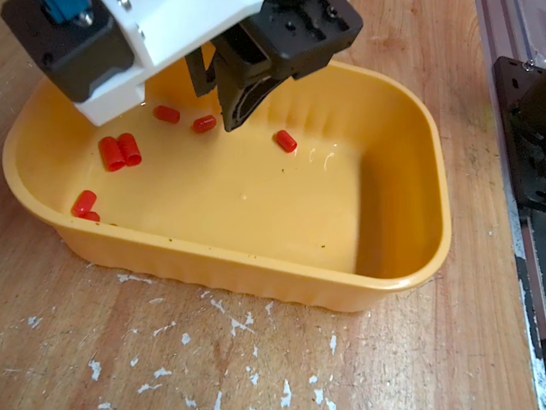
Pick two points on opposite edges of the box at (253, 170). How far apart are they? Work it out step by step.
Real span: about 24.8 cm
Edges: (13, 127), (451, 207)
Span in pixels = sqrt((451 - 13)^2 + (207 - 127)^2) = 445 px
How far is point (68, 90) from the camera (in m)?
0.153
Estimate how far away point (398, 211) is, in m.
0.277
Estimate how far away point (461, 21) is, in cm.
48.3
